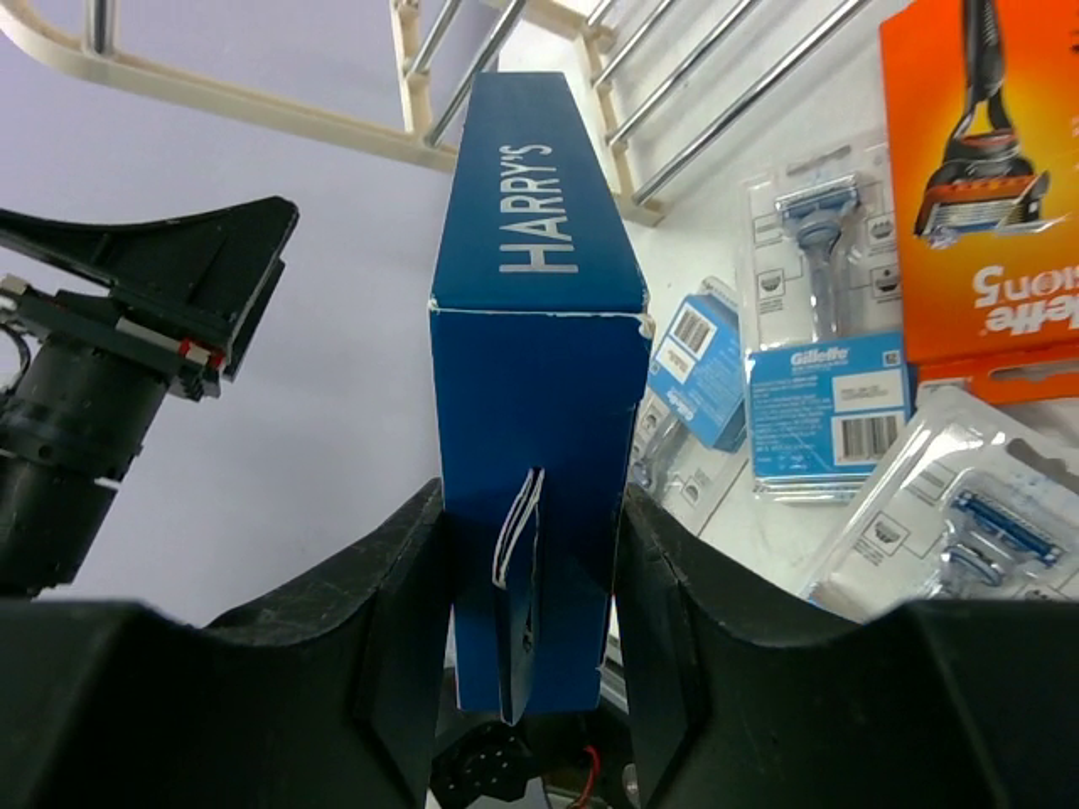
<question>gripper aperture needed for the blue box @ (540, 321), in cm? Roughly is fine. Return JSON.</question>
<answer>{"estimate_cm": 3}</answer>
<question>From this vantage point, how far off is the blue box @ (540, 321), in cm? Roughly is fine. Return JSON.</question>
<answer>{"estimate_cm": 10}</answer>
